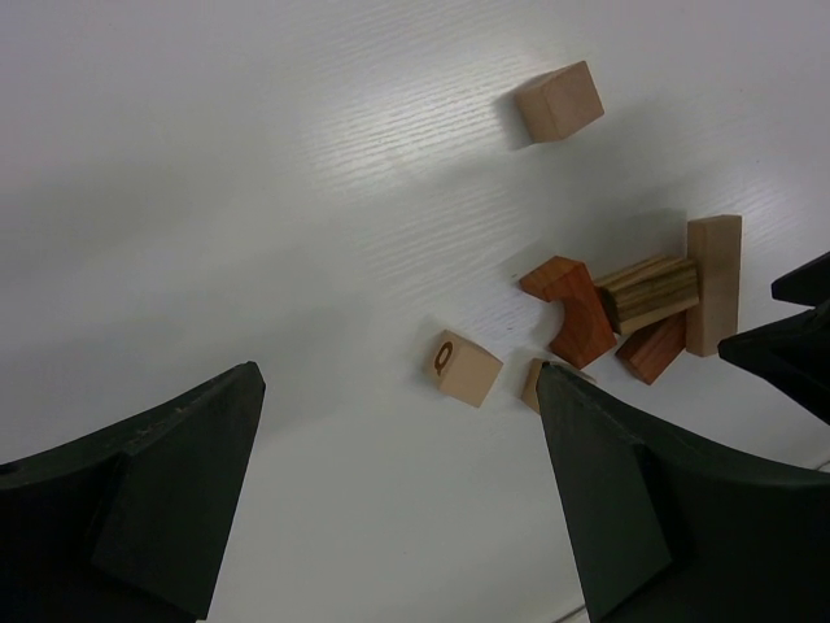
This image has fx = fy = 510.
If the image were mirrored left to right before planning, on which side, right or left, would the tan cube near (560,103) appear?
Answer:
left
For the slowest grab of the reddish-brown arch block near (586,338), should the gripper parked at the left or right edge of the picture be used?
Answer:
left
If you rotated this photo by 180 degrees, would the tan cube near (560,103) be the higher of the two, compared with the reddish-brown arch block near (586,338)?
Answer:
no
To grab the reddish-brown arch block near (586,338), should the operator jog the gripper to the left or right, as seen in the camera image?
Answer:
right
